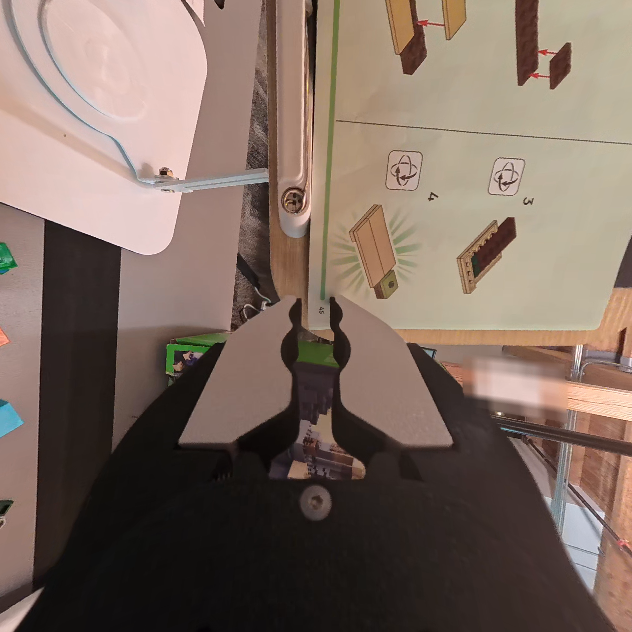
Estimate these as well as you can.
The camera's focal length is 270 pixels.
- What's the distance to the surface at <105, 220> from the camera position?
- roughly 20 centimeters
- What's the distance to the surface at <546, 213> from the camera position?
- roughly 14 centimeters
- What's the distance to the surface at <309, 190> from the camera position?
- roughly 12 centimeters
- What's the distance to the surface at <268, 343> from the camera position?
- roughly 9 centimeters
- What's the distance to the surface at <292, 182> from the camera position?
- roughly 11 centimeters
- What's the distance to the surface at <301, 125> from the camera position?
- roughly 11 centimeters
